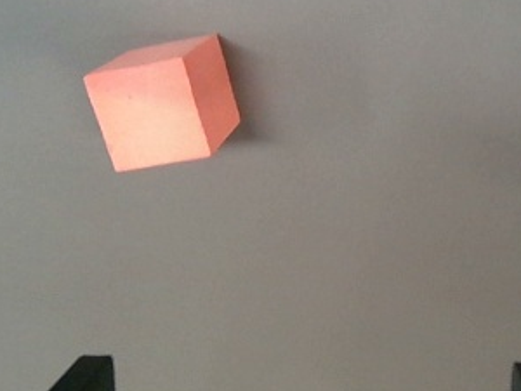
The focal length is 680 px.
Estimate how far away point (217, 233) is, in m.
0.47
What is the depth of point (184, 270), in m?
0.49
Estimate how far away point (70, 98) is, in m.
0.45
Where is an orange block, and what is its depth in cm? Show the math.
Pixel: (164, 99)
Opposite edges: (100, 121), (229, 87)
Size in the image = √((229 − 100)² + (121 − 87)²) = 133 px
Physical size ≈ 7.9 cm
Distance = focal length × physical size / size in the image = 680 × 7.9 / 133 = 40.4 cm
